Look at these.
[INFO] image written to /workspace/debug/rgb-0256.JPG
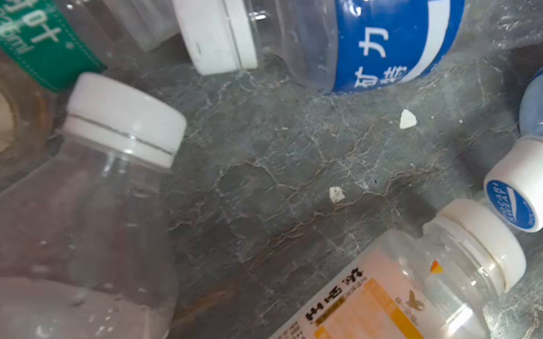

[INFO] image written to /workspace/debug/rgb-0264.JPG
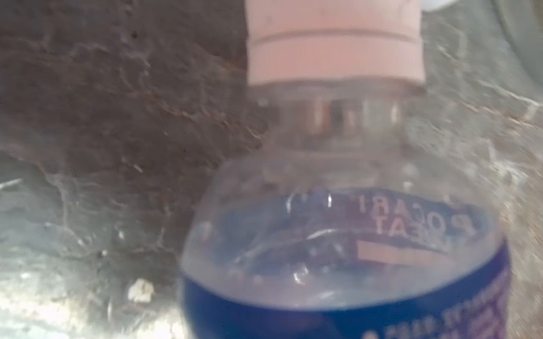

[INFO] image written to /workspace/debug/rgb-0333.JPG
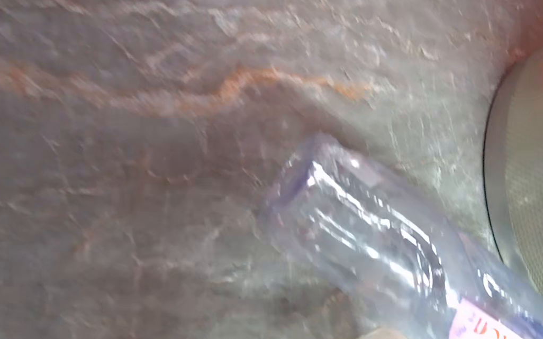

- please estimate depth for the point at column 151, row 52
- approx. 17.4 cm
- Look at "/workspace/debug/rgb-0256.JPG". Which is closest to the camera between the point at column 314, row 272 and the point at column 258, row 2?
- the point at column 258, row 2
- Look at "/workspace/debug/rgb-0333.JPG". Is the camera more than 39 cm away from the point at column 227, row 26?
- no
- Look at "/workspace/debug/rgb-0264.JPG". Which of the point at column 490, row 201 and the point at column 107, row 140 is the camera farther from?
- the point at column 490, row 201
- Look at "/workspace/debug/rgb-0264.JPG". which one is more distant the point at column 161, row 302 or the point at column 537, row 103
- the point at column 537, row 103
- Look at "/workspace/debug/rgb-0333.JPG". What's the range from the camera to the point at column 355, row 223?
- approx. 13.3 cm
